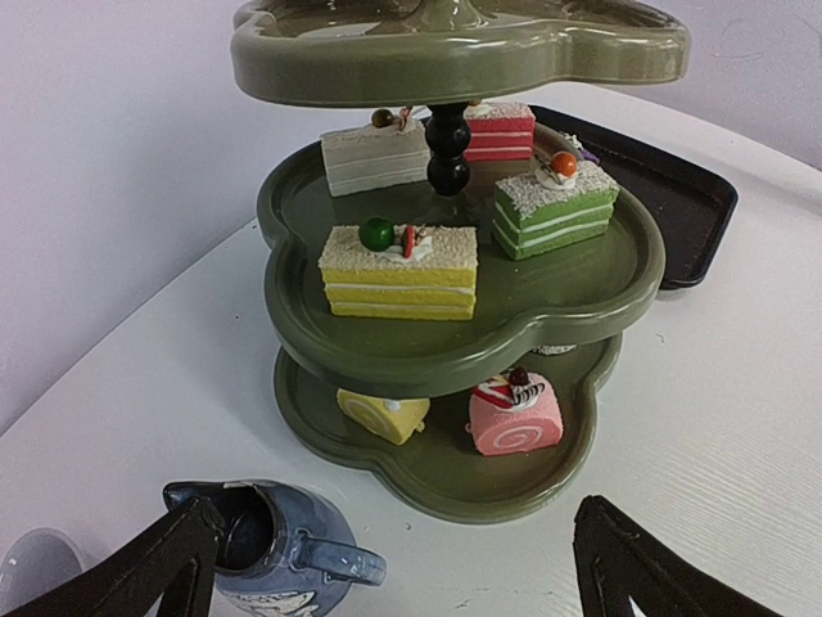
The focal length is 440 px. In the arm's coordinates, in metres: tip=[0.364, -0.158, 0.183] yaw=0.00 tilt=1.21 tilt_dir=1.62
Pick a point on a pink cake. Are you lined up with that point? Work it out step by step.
Pink cake: pixel (515, 418)
Where the gripper would land if it went straight down: (439, 598)
Error right in the image ≈ 0.053 m
Error up in the image ≈ 0.098 m
Image right, in the arm's axes = (cos(yaw), sin(yaw)) = (cos(0.00), sin(0.00)) = (1.000, 0.000)
Image up, in the arm's axes = (-sin(yaw), cos(yaw)) = (0.000, 1.000)
Move = error right · image right + error up · image up = 0.053 · (1.000, 0.000) + 0.098 · (0.000, 1.000) = (0.053, 0.098) m
New position = tip + move = (0.364, -0.158) + (0.053, 0.098) = (0.417, -0.060) m
Distance to move = √(0.053² + 0.098²) = 0.111 m
Lined up (within 0.02 m)? 0.111 ≥ 0.02, so no
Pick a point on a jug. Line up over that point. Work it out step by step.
Jug: pixel (289, 558)
Where the gripper would land if it went straight down: (439, 598)
Error right in the image ≈ -0.068 m
Error up in the image ≈ 0.012 m
Image right, in the arm's axes = (cos(yaw), sin(yaw)) = (cos(0.00), sin(0.00)) = (1.000, 0.000)
Image up, in the arm's axes = (-sin(yaw), cos(yaw)) = (0.000, 1.000)
Move = error right · image right + error up · image up = -0.068 · (1.000, 0.000) + 0.012 · (0.000, 1.000) = (-0.068, 0.012) m
New position = tip + move = (0.364, -0.158) + (-0.068, 0.012) = (0.296, -0.146) m
Distance to move = √((-0.068)² + 0.012²) = 0.069 m
Lined up to begin with (within 0.02 m)? 0.069 ≥ 0.02, so no
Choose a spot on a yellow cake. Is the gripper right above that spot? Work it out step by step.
Yellow cake: pixel (432, 286)
Where the gripper would land if it went straight down: (439, 598)
Error right in the image ≈ 0.011 m
Error up in the image ≈ 0.103 m
Image right, in the arm's axes = (cos(yaw), sin(yaw)) = (cos(0.00), sin(0.00)) = (1.000, 0.000)
Image up, in the arm's axes = (-sin(yaw), cos(yaw)) = (0.000, 1.000)
Move = error right · image right + error up · image up = 0.011 · (1.000, 0.000) + 0.103 · (0.000, 1.000) = (0.011, 0.103) m
New position = tip + move = (0.364, -0.158) + (0.011, 0.103) = (0.375, -0.055) m
Distance to move = √(0.011² + 0.103²) = 0.104 m
Lined up (within 0.02 m)? 0.104 ≥ 0.02, so no
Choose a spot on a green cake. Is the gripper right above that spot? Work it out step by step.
Green cake: pixel (541, 217)
Where the gripper would land if it went straight down: (439, 598)
Error right in the image ≈ 0.066 m
Error up in the image ≈ 0.141 m
Image right, in the arm's axes = (cos(yaw), sin(yaw)) = (cos(0.00), sin(0.00)) = (1.000, 0.000)
Image up, in the arm's axes = (-sin(yaw), cos(yaw)) = (0.000, 1.000)
Move = error right · image right + error up · image up = 0.066 · (1.000, 0.000) + 0.141 · (0.000, 1.000) = (0.066, 0.141) m
New position = tip + move = (0.364, -0.158) + (0.066, 0.141) = (0.430, -0.017) m
Distance to move = √(0.066² + 0.141²) = 0.156 m
Lined up (within 0.02 m)? 0.156 ≥ 0.02, so no
